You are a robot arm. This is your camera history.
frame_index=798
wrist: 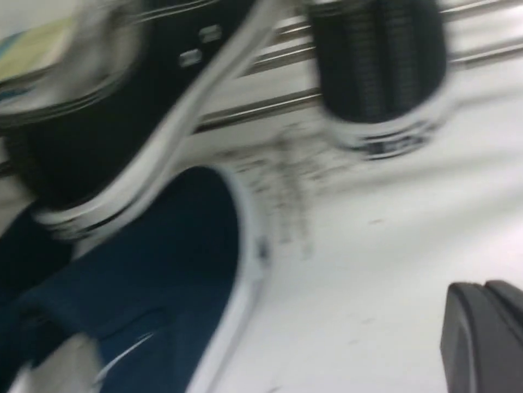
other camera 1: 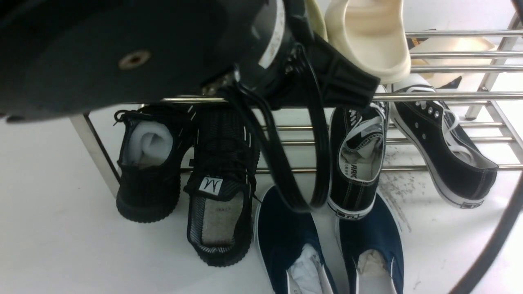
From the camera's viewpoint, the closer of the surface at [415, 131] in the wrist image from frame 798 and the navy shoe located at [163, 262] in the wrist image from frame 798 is the surface at [415, 131] in the wrist image from frame 798.
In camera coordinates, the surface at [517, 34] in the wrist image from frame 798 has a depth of 41.0 cm.
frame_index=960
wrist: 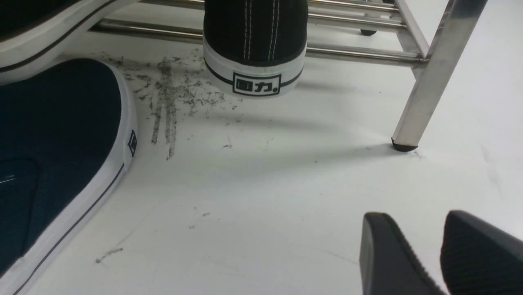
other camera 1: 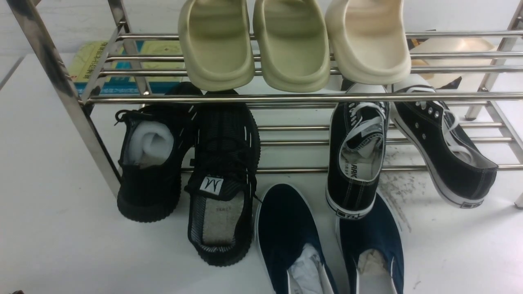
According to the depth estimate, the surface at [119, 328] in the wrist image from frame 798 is 24.4 cm from the camera.
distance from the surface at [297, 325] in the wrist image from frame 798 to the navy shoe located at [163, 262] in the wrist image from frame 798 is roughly 8.5 cm
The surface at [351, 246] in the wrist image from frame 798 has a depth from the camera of 31.0 cm.
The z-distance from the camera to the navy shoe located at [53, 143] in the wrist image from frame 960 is 23.0 cm.
